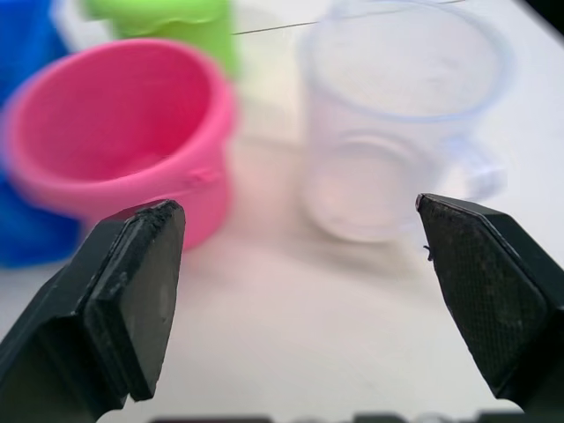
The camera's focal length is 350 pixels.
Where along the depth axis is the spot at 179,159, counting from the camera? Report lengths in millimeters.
156 millimeters
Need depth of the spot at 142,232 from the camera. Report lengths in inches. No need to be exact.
3 inches
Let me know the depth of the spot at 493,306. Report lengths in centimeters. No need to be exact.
7 centimeters
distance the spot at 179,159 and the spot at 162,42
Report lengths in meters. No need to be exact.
0.09 meters
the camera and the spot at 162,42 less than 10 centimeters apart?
no
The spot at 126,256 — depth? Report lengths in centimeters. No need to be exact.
6 centimeters
